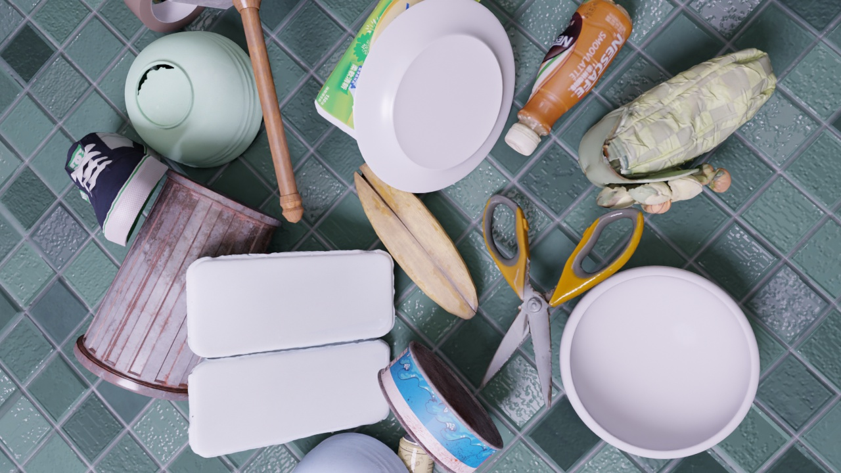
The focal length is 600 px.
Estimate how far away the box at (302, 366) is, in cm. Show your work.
Edge pixels: (186, 322), (394, 322)
True span parallel to the image plane ≈ 20.1 cm
Span in pixels = 394 - 186 = 208 px
Depth = focal length * true span / span in pixels = 600 * 20.1 / 208 = 58.0 cm
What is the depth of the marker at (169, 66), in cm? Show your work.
Edge pixels: (152, 66), (249, 65)
True span parallel to the image plane ≈ 10.9 cm
Span in pixels = sqrt((249 - 152)^2 + (66 - 65)^2) = 97 px
Depth = focal length * true span / span in pixels = 600 * 10.9 / 97 = 67.4 cm
